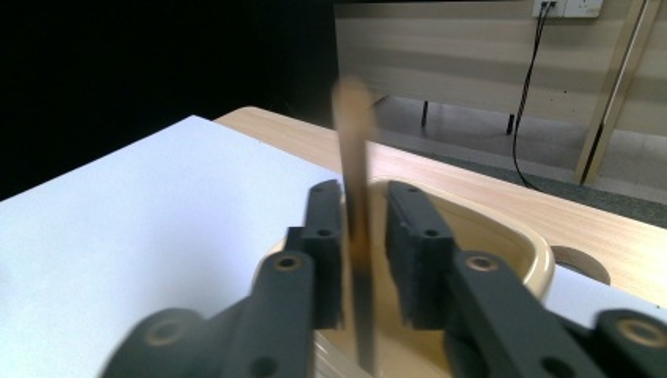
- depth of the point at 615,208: 112.7 cm.
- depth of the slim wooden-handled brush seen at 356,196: 9.1 cm.
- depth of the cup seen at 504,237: 12.2 cm.
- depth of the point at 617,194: 117.4 cm.
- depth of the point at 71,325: 25.0 cm.
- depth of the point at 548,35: 104.2 cm.
